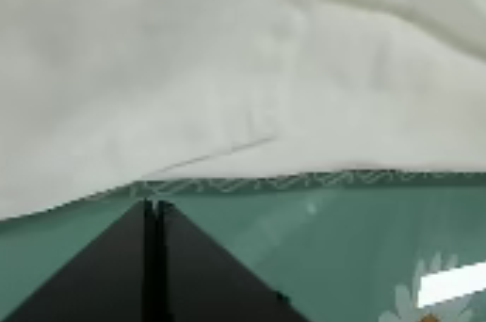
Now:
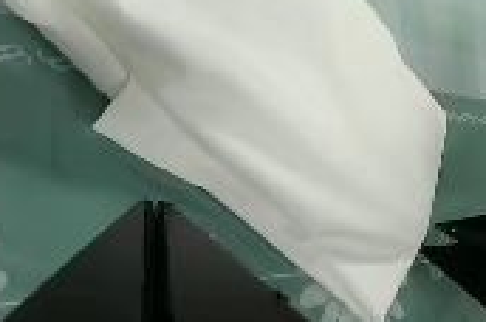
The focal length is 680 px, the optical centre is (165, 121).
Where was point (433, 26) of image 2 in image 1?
out of view
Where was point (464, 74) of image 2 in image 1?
out of view
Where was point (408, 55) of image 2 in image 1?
out of view
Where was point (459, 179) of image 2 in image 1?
out of view
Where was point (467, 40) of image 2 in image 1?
out of view
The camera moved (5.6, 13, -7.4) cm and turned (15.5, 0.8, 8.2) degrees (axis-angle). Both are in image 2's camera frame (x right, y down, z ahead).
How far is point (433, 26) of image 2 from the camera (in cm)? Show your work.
In image 1: out of view, so can't triangulate
Estimated depth ≈ 55.3 cm
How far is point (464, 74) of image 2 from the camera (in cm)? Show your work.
In image 1: out of view, so can't triangulate
Estimated depth ≈ 57.5 cm
